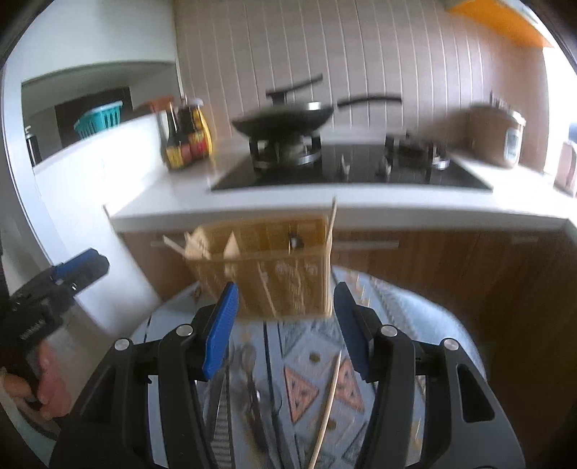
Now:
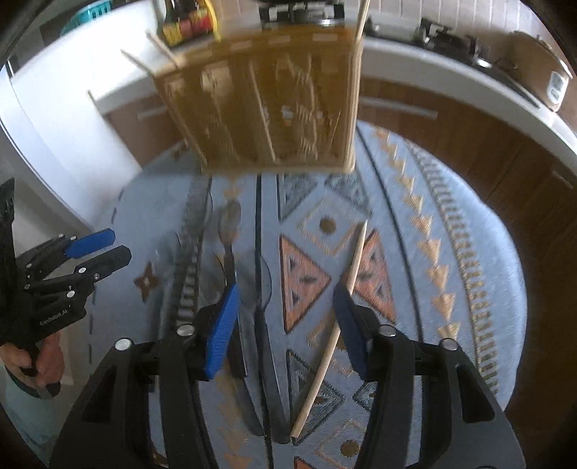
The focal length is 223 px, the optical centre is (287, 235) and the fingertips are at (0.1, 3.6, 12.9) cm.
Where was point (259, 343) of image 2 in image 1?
[276, 431]
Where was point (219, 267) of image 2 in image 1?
[244, 389]
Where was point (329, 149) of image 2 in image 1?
[313, 304]
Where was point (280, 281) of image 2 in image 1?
[286, 395]
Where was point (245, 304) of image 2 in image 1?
[264, 409]
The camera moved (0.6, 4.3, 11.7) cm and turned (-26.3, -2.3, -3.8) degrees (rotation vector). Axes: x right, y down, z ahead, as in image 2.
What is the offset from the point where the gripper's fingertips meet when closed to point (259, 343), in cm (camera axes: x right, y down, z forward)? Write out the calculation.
Same point in image 1: (276, 431)
Lens distortion: too large to triangulate
Depth by eye ≈ 16.3 cm
Right of the camera ≈ -2.3 cm
Down from the camera ≈ 8.7 cm
Offset = (right, down, depth) - fingertips = (-2.3, 8.7, 16.3) - (0.1, 3.6, 12.9) = (-2.4, 5.1, 3.4) cm
Between the fingers? no
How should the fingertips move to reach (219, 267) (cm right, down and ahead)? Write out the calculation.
Same point in image 1: (244, 389)
Lens distortion: too large to triangulate
Depth by eye ≈ 19.9 cm
Right of the camera ≈ -6.4 cm
Down from the camera ≈ 3.0 cm
Offset = (right, down, depth) - fingertips = (-6.4, 3.0, 19.9) - (0.1, 3.6, 12.9) = (-6.5, -0.6, 7.0) cm
Between the fingers? no
